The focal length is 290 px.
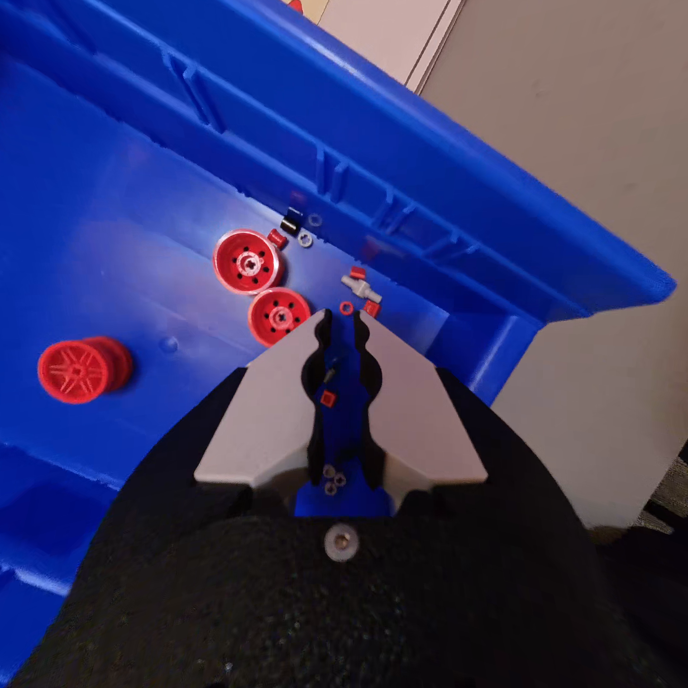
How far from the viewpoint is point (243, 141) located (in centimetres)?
10.4

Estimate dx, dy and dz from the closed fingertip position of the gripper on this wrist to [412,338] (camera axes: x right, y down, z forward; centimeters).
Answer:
(4.0, 1.1, 1.6)

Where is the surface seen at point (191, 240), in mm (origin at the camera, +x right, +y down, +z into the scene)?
(-81, -55, 154)

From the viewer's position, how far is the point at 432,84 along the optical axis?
153 mm

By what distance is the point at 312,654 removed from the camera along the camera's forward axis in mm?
39

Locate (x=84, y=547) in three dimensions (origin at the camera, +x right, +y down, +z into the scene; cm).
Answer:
(-12.5, 9.8, 13.9)

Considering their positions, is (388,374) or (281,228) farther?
(281,228)

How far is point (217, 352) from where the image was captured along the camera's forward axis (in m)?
0.163

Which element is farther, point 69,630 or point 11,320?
point 11,320

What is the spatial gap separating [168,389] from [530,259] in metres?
0.180

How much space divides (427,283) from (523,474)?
9.5 centimetres

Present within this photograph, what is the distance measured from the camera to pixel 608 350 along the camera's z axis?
0.180 m

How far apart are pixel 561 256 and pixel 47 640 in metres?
0.124

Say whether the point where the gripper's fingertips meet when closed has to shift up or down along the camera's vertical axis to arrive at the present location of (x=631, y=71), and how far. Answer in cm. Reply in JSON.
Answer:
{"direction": "up", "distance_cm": 13.4}

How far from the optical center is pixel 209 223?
0.153 m

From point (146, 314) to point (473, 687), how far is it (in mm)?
183

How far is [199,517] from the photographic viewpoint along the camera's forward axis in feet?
0.187

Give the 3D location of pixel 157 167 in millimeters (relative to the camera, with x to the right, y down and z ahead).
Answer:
(-95, -90, 147)

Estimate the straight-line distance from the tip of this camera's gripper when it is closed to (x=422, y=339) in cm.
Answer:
5.0

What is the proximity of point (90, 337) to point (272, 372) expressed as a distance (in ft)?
0.429

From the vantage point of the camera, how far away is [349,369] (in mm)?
169

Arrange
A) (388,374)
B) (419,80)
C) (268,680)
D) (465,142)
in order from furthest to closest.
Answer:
(419,80) → (388,374) → (465,142) → (268,680)

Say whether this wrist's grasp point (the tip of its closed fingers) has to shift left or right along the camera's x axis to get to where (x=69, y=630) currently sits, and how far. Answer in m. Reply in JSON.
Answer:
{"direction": "left", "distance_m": 0.041}

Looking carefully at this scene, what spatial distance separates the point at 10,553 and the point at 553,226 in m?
0.232

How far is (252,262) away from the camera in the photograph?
148 millimetres

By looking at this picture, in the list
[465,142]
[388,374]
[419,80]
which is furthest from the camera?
[419,80]

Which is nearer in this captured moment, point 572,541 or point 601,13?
point 572,541
